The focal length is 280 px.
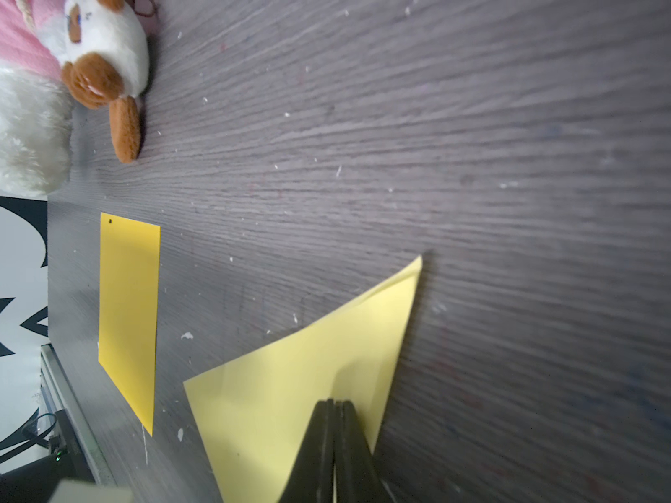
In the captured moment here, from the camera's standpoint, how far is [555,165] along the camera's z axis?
0.061 metres

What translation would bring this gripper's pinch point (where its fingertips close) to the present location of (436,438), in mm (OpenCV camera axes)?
(26, -2, -16)

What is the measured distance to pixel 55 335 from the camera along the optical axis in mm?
468

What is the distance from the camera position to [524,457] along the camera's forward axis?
2.58 inches

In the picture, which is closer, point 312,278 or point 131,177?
point 312,278

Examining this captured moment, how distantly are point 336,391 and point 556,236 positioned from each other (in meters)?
0.078

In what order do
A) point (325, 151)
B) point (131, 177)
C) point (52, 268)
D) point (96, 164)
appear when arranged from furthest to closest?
point (52, 268) > point (96, 164) > point (131, 177) > point (325, 151)

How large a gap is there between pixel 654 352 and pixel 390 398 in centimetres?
6.2

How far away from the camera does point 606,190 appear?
56 mm

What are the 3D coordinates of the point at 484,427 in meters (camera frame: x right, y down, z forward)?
(0.038, 0.042, 0.071)

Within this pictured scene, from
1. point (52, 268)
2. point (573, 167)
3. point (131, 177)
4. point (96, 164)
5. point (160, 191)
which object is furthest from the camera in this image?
point (52, 268)

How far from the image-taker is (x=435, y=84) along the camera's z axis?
77 millimetres

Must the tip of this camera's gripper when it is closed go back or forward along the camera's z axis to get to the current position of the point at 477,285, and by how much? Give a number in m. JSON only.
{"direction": "back", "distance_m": 0.023}

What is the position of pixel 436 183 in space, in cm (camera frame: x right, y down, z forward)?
(2.8, -1.7, 7.7)

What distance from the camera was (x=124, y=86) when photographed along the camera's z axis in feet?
0.606

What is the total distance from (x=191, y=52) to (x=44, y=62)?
23.0 centimetres

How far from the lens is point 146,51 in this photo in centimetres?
18.7

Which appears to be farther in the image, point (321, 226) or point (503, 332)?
point (321, 226)

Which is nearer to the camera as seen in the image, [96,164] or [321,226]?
[321,226]

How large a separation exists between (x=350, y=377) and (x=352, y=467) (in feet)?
0.095

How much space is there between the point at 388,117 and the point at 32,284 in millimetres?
745

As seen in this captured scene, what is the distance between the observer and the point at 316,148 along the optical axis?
0.342 ft

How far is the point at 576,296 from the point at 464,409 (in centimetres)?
3.8

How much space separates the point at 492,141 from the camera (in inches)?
2.70

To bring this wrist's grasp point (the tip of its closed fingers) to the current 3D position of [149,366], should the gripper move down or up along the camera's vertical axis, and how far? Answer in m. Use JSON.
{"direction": "down", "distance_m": 0.028}

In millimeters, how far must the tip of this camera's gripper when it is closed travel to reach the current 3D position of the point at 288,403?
29

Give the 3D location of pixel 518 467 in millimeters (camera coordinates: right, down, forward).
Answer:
(44, 49, 66)
